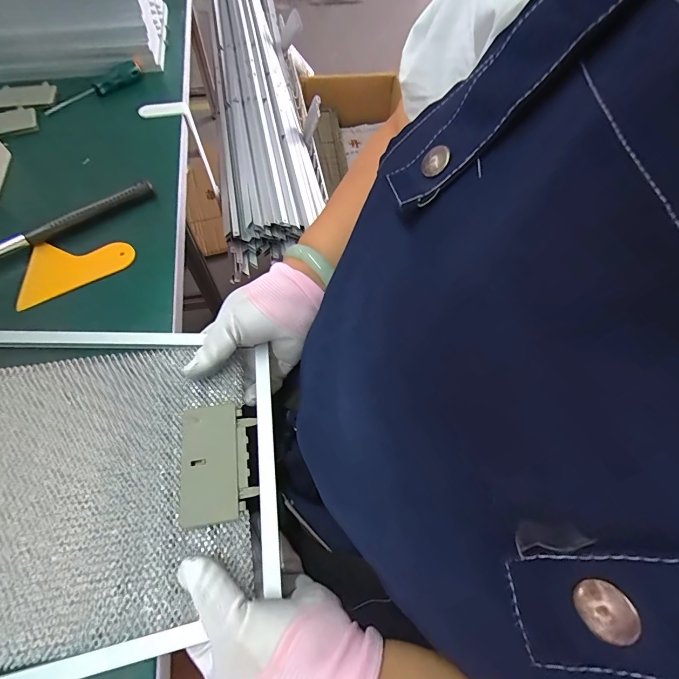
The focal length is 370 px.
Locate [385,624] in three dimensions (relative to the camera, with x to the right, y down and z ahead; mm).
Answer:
(33, 203, 262)

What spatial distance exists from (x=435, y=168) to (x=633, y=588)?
0.163 metres

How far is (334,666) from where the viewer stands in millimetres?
194

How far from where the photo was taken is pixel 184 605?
0.237m

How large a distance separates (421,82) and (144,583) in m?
0.375

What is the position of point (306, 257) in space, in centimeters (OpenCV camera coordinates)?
(-2.8, -7.1, 31.9)

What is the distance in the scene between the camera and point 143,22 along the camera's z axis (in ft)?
1.598

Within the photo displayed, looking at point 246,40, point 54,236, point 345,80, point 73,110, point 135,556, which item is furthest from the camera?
point 345,80

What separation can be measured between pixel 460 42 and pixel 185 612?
15.25 inches

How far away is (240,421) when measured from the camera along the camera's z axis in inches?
11.50

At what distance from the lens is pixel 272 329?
0.304 m

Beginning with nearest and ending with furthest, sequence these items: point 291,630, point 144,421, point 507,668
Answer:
point 507,668, point 291,630, point 144,421

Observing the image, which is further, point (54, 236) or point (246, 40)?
point (246, 40)

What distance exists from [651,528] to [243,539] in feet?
0.776

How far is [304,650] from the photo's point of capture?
19.7 centimetres

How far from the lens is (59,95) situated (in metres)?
0.504

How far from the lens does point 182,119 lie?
0.493 metres

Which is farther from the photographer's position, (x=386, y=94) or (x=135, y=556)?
(x=386, y=94)

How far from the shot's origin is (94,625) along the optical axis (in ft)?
0.755

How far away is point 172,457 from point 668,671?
0.920ft

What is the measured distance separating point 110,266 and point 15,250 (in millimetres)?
99

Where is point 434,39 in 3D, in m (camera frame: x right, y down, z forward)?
(0.058, -0.184, 0.225)

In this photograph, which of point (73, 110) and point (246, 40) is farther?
point (246, 40)
